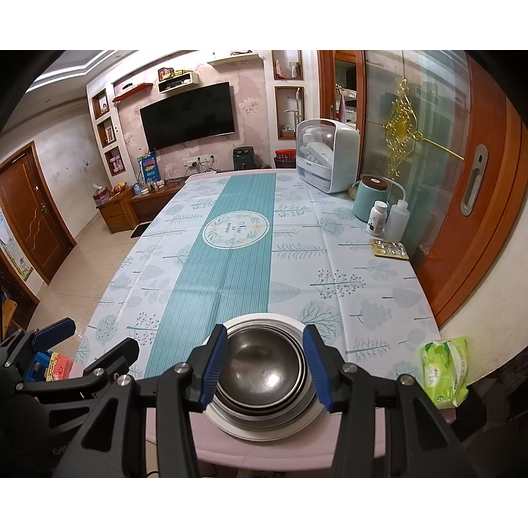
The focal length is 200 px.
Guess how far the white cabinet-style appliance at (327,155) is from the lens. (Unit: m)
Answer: 0.652 m
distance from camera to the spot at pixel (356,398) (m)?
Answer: 0.059 m
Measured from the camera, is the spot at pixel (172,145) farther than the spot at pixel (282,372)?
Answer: yes
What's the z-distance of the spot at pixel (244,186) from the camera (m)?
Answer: 0.822 m
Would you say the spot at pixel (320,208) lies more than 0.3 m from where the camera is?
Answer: yes
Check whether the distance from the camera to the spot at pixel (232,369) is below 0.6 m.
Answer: yes
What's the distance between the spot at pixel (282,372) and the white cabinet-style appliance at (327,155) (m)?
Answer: 0.753 m
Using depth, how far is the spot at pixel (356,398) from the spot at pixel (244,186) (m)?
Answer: 0.891 m
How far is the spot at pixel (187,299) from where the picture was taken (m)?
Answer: 0.428 m
